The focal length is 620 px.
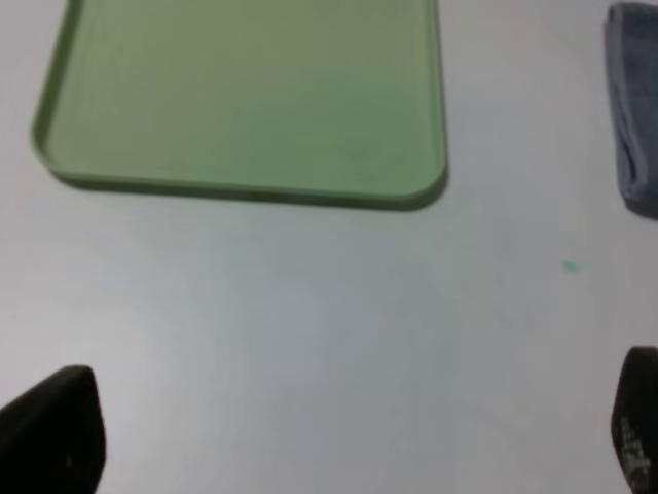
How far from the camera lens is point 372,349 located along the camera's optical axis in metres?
0.365

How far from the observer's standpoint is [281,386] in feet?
1.154

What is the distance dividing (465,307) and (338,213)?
3.90 inches

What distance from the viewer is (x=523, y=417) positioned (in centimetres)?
35.4

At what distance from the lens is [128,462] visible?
12.91 inches

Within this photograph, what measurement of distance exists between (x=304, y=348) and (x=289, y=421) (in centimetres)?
4.2

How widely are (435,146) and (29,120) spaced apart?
10.75 inches

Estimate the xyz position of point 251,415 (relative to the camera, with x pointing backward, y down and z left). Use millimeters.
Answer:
(-343, 94, 42)

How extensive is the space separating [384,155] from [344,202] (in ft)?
0.150

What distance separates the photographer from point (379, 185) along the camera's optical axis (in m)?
0.415

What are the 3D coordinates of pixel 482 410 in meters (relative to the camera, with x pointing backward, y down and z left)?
(-0.354, 0.093, -0.087)

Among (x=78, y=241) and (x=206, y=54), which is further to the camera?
(x=206, y=54)

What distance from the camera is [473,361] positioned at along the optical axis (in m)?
0.367

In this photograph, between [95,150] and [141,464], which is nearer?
[141,464]

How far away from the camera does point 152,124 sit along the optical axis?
0.424 meters

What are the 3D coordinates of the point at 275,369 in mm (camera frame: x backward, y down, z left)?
(-356, 71, 30)

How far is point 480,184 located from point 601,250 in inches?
3.44

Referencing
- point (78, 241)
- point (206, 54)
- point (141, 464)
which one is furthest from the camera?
point (206, 54)

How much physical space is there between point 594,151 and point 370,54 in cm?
17.5

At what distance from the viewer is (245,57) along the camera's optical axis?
45.6cm

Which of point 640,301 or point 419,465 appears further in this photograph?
point 640,301

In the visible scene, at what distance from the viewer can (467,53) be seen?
477 mm

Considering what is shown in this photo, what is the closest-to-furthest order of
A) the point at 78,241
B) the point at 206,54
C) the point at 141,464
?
the point at 141,464, the point at 78,241, the point at 206,54
